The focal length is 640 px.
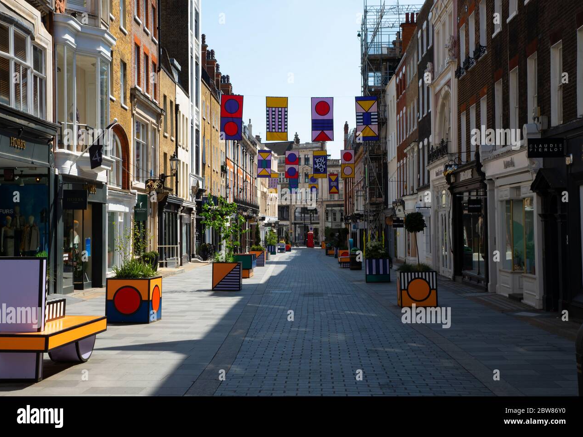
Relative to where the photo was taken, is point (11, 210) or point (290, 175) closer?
point (11, 210)

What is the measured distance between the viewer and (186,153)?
42060 mm

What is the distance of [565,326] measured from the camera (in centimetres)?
1281

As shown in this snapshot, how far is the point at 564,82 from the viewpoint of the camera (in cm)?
1379

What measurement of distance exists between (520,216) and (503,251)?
6.57 feet

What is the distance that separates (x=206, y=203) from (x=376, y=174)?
2346cm

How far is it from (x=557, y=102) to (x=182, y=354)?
10.1m

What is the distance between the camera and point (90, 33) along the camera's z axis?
2008cm

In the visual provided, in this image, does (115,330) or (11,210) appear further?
(11,210)

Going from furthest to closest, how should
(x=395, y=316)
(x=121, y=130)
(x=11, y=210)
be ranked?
(x=121, y=130) → (x=11, y=210) → (x=395, y=316)

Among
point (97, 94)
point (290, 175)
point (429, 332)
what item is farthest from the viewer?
point (290, 175)

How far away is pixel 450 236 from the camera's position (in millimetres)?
25940

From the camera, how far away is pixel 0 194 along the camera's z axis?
17.5m

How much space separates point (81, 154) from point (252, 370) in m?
12.5

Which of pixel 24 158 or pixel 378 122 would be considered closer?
pixel 24 158

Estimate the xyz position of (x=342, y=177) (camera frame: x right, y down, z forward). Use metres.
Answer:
(3.86, -3.12, 47.94)

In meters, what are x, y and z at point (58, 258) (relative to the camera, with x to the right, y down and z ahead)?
(-6.75, 1.17, 18.45)

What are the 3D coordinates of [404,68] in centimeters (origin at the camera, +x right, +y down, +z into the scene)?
(706, -936, 3975)

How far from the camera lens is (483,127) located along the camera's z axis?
69.2ft

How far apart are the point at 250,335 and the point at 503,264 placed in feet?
34.2

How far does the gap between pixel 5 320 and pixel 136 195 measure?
20743 mm

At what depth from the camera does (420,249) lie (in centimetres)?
3482
